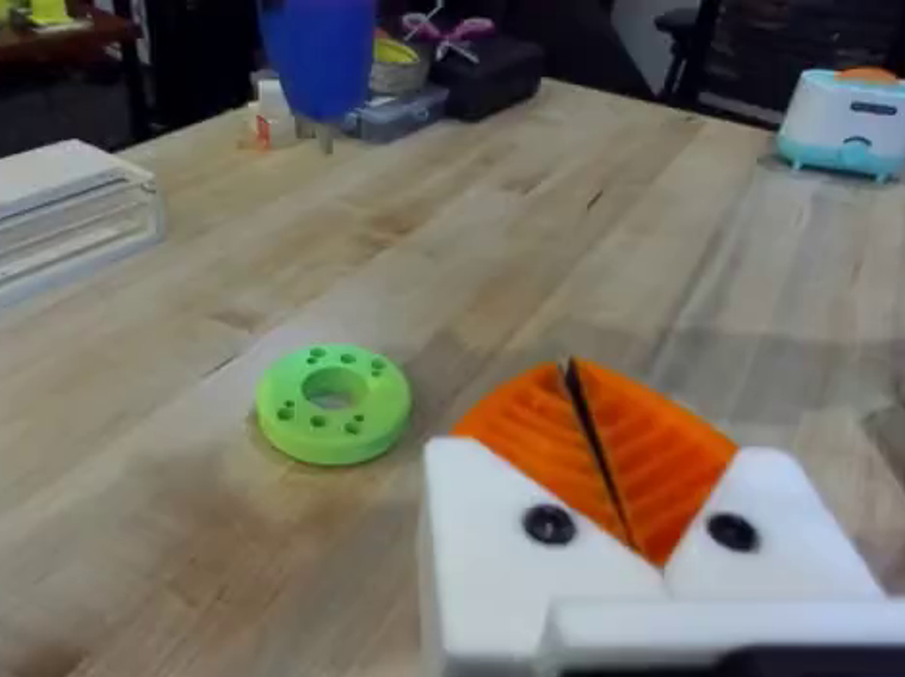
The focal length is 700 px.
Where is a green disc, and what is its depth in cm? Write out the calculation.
Position in the image: (332, 387)
Edges: (257, 404), (409, 404)
Span in the image = 409 - 257 = 152 px
Real span ≈ 8.4 cm
Distance from the camera = focal length × real span / span in the image = 700 × 8.4 / 152 = 38.7 cm
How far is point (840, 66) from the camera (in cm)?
143.2
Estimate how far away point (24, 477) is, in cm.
36.1
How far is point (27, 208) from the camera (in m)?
0.493
